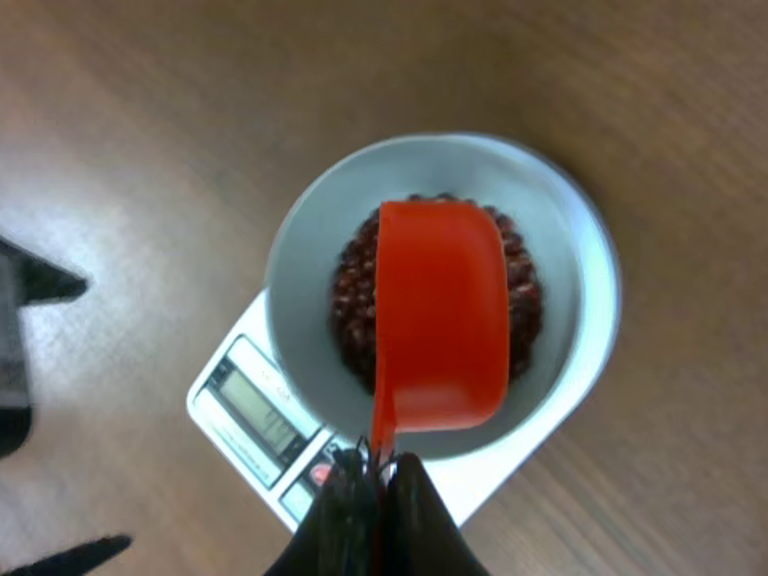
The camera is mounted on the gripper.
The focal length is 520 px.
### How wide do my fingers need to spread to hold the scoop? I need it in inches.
1.2

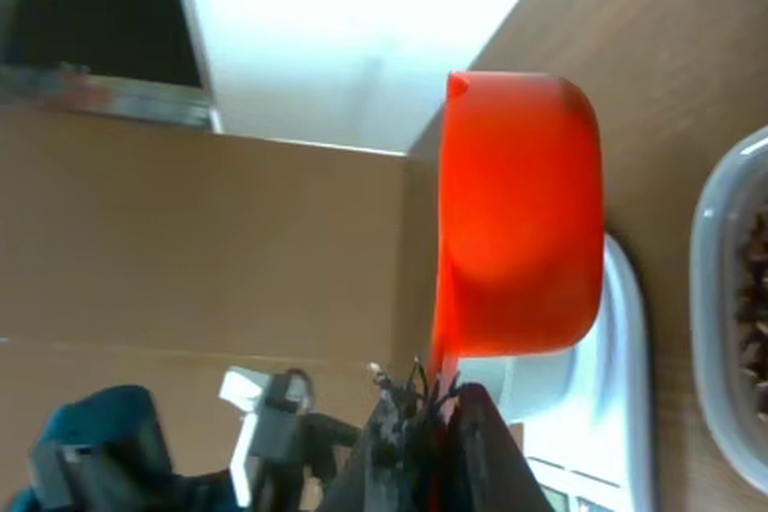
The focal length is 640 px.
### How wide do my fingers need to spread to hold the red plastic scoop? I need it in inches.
1.2

